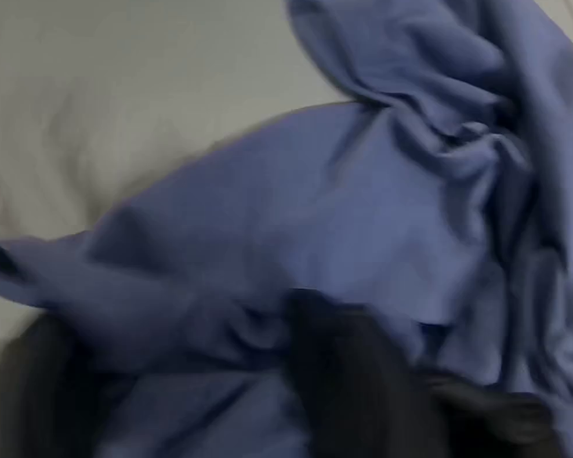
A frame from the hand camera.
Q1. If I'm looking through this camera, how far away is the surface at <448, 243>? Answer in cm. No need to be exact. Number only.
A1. 16

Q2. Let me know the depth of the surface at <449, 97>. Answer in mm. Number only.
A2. 166

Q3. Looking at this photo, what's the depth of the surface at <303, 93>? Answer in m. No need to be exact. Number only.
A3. 0.13

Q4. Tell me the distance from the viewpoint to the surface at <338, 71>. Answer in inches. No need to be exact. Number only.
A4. 6

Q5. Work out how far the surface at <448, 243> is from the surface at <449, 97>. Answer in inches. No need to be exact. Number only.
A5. 3

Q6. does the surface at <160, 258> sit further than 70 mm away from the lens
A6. Yes.

